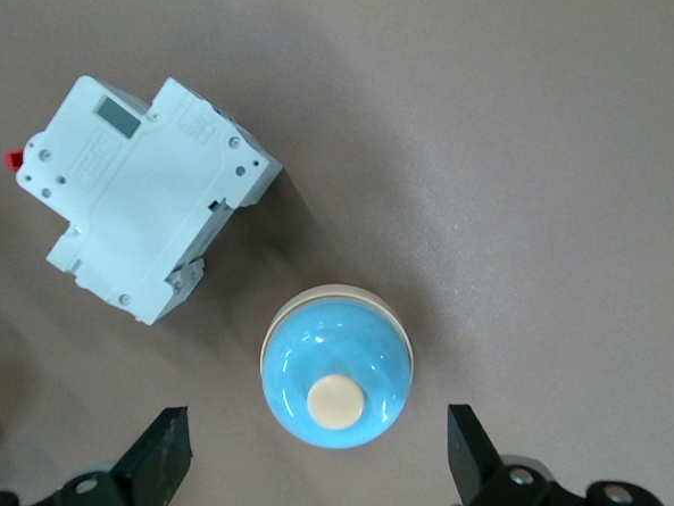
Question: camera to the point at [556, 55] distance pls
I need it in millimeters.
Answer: Roughly 172 millimeters.

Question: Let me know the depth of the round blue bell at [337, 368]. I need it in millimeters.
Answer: Roughly 155 millimeters.

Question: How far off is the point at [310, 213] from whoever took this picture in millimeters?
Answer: Roughly 184 millimeters.

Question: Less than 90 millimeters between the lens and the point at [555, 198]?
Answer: No.

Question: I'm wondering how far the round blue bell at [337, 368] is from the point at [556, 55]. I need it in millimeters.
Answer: Roughly 149 millimeters.

